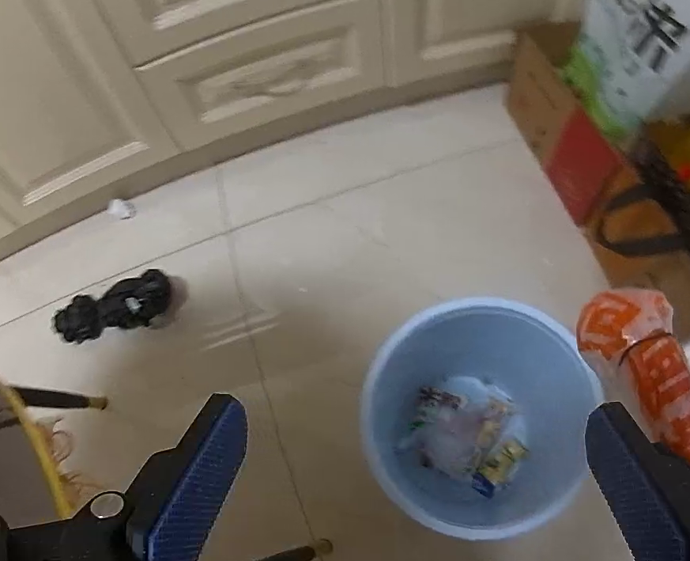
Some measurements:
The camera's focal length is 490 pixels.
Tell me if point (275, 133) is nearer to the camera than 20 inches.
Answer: No.
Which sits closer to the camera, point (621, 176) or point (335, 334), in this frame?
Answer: Point (621, 176).
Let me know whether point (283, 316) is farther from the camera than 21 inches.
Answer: Yes.
